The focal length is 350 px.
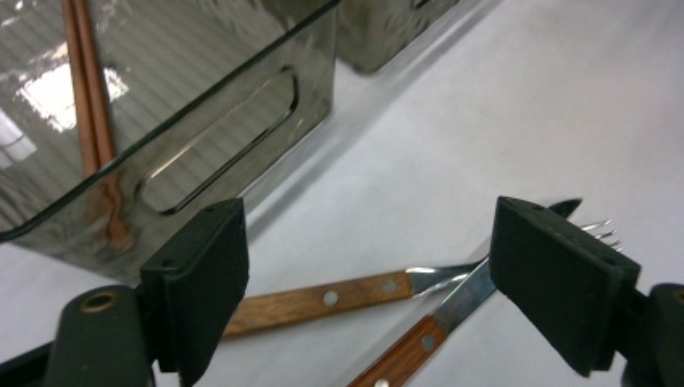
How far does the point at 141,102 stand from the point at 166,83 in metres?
0.020

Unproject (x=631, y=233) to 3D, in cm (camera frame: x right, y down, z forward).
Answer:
(15.7, 2.1, 18.9)

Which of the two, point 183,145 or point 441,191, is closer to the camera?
point 183,145

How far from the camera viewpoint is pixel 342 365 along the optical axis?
0.508 feet

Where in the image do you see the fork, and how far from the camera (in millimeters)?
[339, 295], 159 millimeters

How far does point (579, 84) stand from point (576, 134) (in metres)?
0.044

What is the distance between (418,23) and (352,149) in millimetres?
102

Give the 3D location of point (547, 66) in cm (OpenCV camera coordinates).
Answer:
(14.3, -8.8, 24.2)

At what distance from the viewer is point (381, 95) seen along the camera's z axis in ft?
0.735

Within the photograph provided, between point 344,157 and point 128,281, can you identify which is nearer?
point 128,281

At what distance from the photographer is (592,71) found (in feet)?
0.792

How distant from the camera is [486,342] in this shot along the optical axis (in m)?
0.162

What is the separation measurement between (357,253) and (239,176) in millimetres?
70

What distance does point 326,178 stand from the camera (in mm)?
196

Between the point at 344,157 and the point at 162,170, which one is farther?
the point at 344,157

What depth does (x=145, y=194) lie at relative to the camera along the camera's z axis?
129 mm

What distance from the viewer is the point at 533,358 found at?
15.9 cm

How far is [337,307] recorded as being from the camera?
0.516ft
